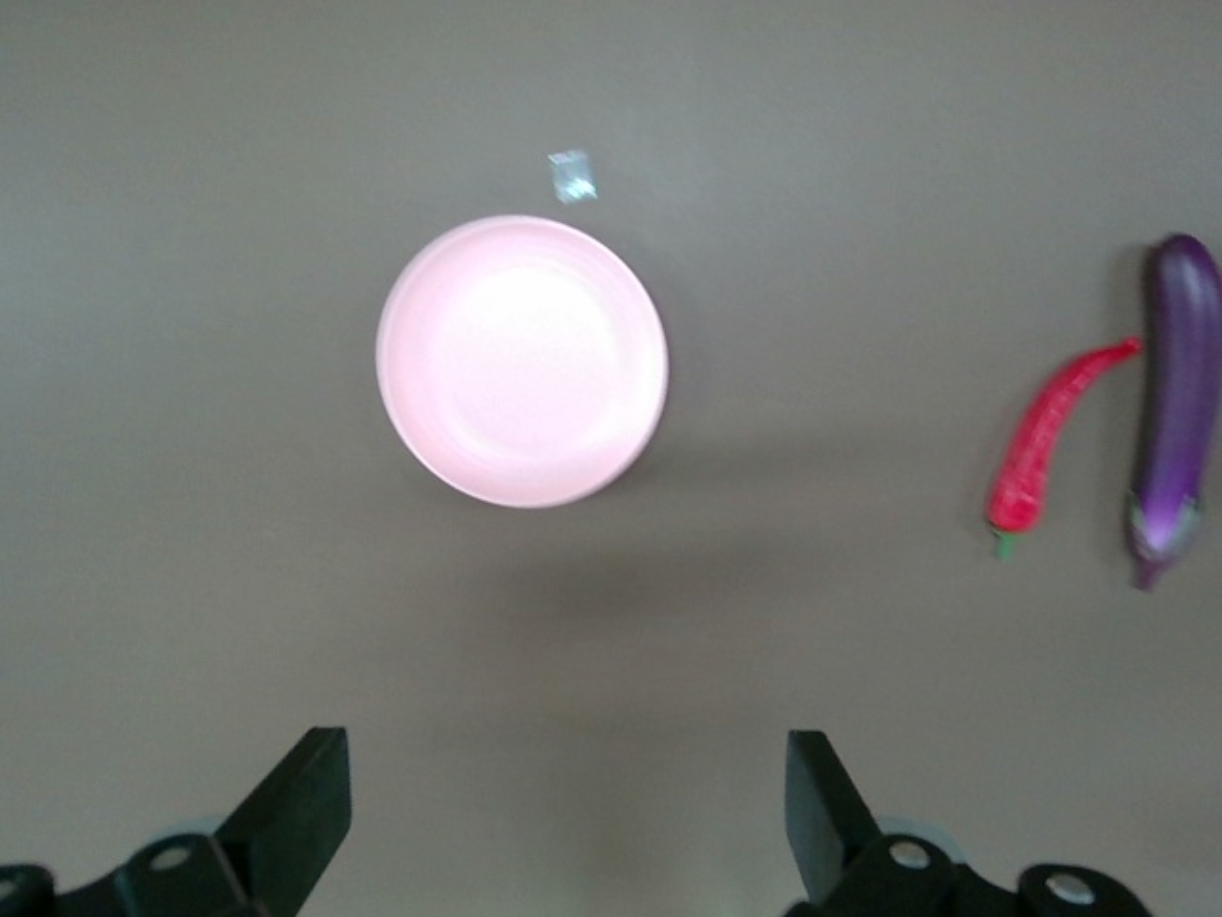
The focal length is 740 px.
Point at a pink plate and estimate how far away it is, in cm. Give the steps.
Position in the image: (520, 335)
Endpoints: (390, 295), (654, 428)
Size in pixels = √((654 - 390)² + (428 - 295)²) = 296 px
Physical size ≈ 20.0 cm
Distance from the camera = focal length · physical size / size in pixels = 740 · 20.0 / 296 = 50.0 cm
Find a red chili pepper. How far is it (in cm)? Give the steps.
Position in the image: (1016, 505)
Endpoints: (993, 528), (1102, 349)
Size in pixels = √((1102 - 993)² + (528 - 349)²) = 210 px
Physical size ≈ 14.5 cm
Distance from the camera = focal length · physical size / size in pixels = 740 · 14.5 / 210 = 51.1 cm
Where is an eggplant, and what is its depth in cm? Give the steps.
Position in the image: (1180, 272)
Endpoints: (1166, 570), (1190, 238)
Size in pixels = √((1190 - 1166)² + (570 - 238)²) = 333 px
Physical size ≈ 23.0 cm
Distance from the camera = focal length · physical size / size in pixels = 740 · 23.0 / 333 = 51.1 cm
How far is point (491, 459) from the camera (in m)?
0.541
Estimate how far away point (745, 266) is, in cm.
51.3
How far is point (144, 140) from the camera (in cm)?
50.8
